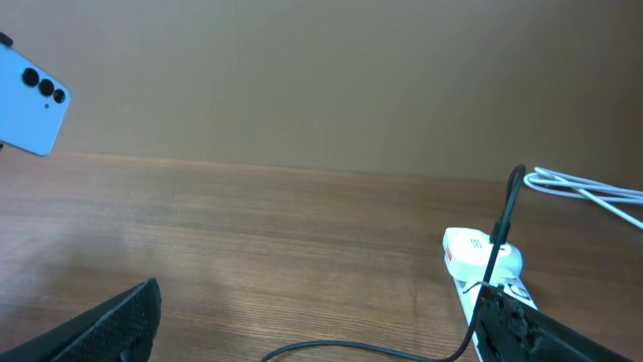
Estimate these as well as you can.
Question: Compute the distance along the gripper's forward axis from the finger tips to the phone at (34, 96).
[a] 85.8 inches
[b] 17.7 inches
[c] 8.1 inches
[d] 39.0 inches
Answer: [c] 8.1 inches

Question: Which direction along the image's vertical axis must the gripper shift to point at the phone at (34, 96)?
[a] down
[b] up
Answer: [b] up

Question: Should the end effector go left or right so it's aligned with the phone at (34, 96)?
[a] left
[b] right
Answer: [a] left

